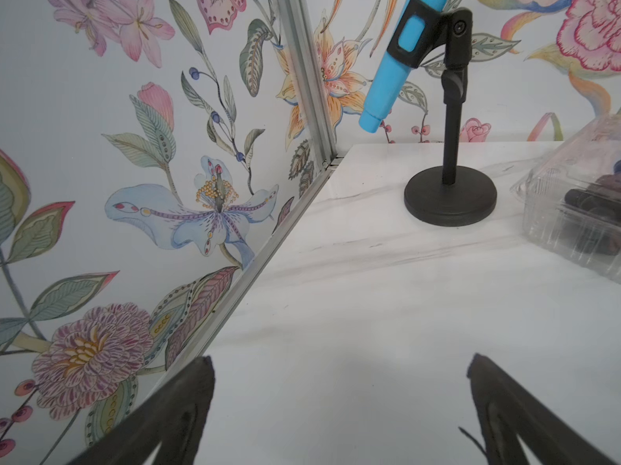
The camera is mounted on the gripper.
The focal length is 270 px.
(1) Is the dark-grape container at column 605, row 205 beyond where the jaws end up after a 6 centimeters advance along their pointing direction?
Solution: Yes
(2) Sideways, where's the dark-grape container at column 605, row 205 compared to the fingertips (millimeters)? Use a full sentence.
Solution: Centering the tool tip on the dark-grape container at column 605, row 205 calls for a sideways translation of 213 millimeters right.
